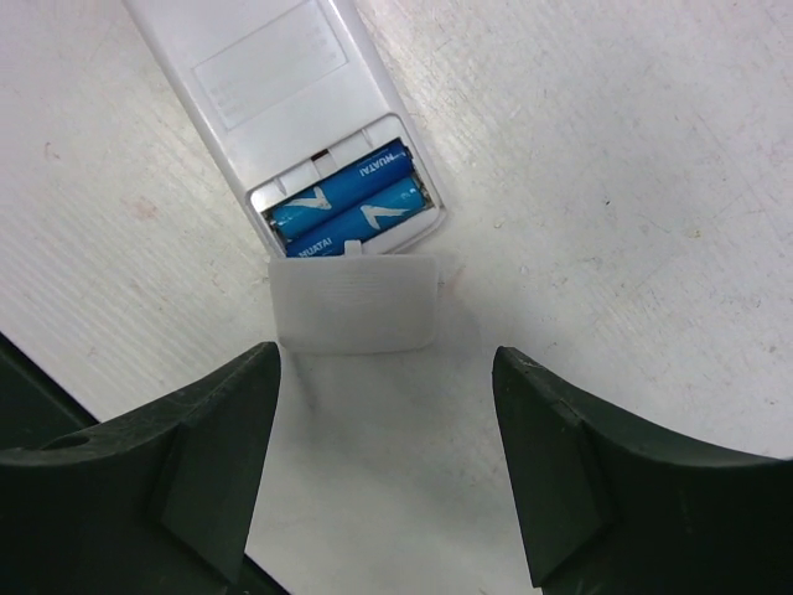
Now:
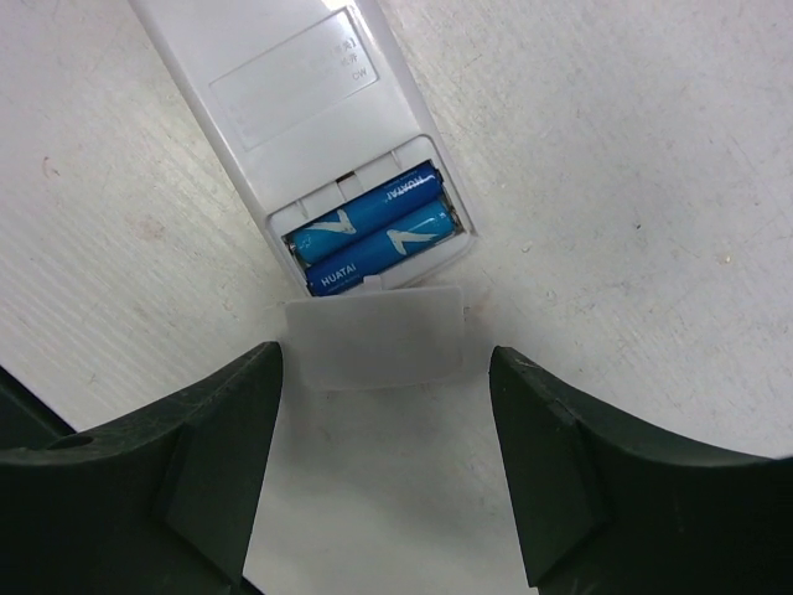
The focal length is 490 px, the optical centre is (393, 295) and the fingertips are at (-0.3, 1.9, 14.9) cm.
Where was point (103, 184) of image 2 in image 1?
[99, 167]
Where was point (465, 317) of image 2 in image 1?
[439, 289]
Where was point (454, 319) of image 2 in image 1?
[427, 286]
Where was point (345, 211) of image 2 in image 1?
[320, 188]
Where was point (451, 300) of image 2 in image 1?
[424, 267]
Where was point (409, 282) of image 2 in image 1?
[383, 253]
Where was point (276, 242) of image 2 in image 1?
[256, 217]
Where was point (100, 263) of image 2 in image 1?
[98, 242]
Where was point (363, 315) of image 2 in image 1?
[338, 278]
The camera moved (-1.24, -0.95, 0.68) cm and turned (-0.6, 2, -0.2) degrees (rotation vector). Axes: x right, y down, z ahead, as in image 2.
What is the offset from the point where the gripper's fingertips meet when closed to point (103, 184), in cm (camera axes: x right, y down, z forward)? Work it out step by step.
In image 1: (99, 167)
Lens distortion: small
With the camera's turn undone = (99, 167) rotated by (0.6, -2, 0.2) degrees = (75, 158)
Parallax in x = 75 − 103 = -28 px
Pixels from centre = 75 − 393 = -318 px
Depth = (focal length × move right − pixels from centre × move ahead) ÷ parallax = (490 × (-1.24) − (-318) × 0.68) ÷ (-28) = (-607.6 − (-216.24)) ÷ (-28) = -391.36 ÷ (-28) = 14.0 cm
Right of the camera = (x − centre x) × depth ÷ focal length = (103 − 393) × 14.0 ÷ 490 = -8.3 cm
Down from the camera = (y − centre y) × depth ÷ focal length = (184 − 295) × 14.0 ÷ 490 = -3.2 cm
Offset = (right, down, depth) − fingertips = (-8.3, -3.2, 14.0) − (-0.3, 1.9, 14.9) = (-8.0, -5.1, -0.9) cm
Would the fingertips close on that exact spot? no
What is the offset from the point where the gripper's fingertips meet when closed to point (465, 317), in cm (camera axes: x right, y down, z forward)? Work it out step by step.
In image 1: (439, 289)
Lens distortion: small
With the camera's turn undone = (439, 289) rotated by (0.6, -2, 0.2) degrees = (422, 284)
Parallax in x = 422 − 465 = -43 px
Pixels from centre = 422 − 393 = 29 px
Depth = (focal length × move right − pixels from centre × move ahead) ÷ parallax = (490 × (-1.24) − 29 × 0.68) ÷ (-43) = (-607.6 − 19.72) ÷ (-43) = -627.32 ÷ (-43) = 14.6 cm
Right of the camera = (x − centre x) × depth ÷ focal length = (465 − 393) × 14.6 ÷ 490 = 2.1 cm
Down from the camera = (y − centre y) × depth ÷ focal length = (317 − 295) × 14.6 ÷ 490 = 0.7 cm
Offset = (right, down, depth) − fingertips = (2.1, 0.7, 14.6) − (-0.3, 1.9, 14.9) = (2.4, -1.2, -0.3) cm
Would the fingertips close on that exact spot? maybe
